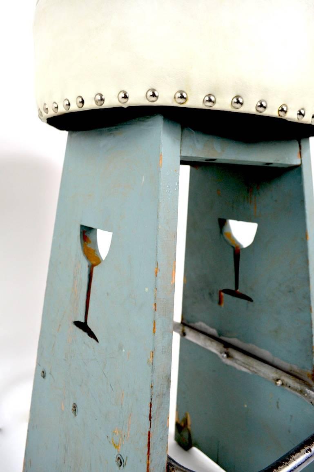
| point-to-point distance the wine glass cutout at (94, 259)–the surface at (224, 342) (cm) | 26.6 |
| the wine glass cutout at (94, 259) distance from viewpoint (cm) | 86.1 |
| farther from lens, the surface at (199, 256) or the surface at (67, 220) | surface at (199, 256) |
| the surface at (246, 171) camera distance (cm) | 96.9 |
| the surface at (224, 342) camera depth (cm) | 102.6 |
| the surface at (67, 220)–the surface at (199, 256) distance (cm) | 25.9 |
